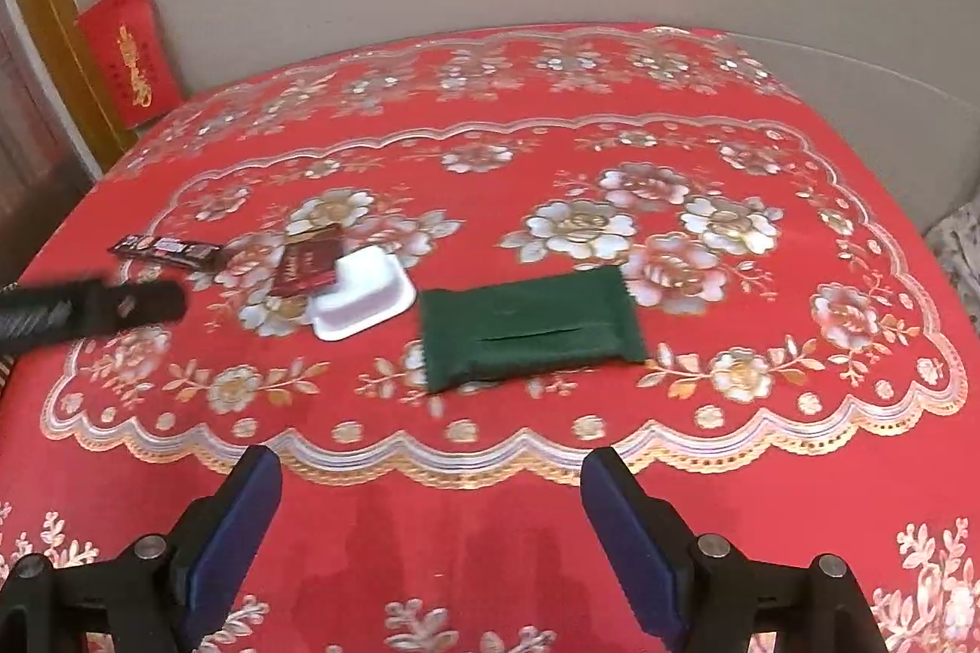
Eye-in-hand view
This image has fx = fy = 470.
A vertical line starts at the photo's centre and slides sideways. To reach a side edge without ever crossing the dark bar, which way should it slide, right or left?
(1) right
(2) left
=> 1
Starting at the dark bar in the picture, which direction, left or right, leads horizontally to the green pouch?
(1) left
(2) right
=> 2
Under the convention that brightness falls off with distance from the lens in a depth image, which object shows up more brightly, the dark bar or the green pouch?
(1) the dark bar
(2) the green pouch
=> 2
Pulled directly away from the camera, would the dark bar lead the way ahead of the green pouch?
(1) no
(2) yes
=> 2
